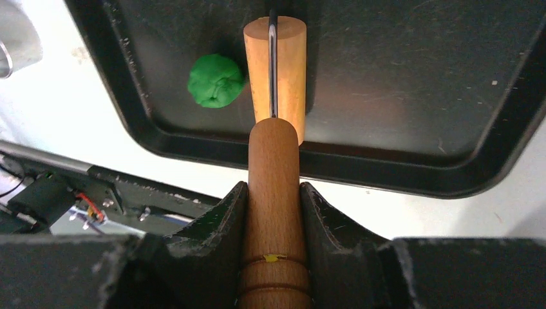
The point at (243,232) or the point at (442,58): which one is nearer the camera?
The point at (243,232).
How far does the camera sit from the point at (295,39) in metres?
0.17 m.
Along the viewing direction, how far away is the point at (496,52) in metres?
0.18 m.
